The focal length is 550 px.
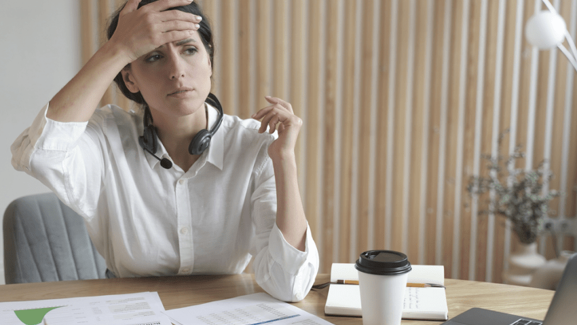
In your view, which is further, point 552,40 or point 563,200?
point 563,200

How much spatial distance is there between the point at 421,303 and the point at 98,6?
2.65 m

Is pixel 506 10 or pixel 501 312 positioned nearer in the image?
pixel 501 312

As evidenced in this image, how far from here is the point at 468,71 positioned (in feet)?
10.3

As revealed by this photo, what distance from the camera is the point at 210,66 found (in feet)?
5.16

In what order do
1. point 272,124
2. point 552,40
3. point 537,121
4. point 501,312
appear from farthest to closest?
1. point 537,121
2. point 552,40
3. point 272,124
4. point 501,312

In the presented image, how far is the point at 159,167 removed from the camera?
1.52 m

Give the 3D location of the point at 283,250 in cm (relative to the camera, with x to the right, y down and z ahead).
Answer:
(-1, 21, 129)

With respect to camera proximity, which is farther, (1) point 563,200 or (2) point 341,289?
(1) point 563,200

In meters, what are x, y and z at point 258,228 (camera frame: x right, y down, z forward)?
(-0.08, 0.17, 1.45)

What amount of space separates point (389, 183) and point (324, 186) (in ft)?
1.26

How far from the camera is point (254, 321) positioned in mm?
1108

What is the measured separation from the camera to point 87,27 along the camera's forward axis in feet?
10.2

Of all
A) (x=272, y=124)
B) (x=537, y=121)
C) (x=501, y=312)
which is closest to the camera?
(x=501, y=312)

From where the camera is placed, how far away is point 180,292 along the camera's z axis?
1295 mm

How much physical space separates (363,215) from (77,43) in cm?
195

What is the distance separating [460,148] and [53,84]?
94.6 inches

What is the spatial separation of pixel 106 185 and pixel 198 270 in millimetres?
349

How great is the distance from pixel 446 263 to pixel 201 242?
84.6 inches

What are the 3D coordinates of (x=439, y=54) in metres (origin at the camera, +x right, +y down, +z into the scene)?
(0.85, -0.61, 3.13)

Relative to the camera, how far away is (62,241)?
5.80 ft

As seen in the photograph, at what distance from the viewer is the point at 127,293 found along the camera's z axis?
128cm

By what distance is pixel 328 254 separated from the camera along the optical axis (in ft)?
10.7
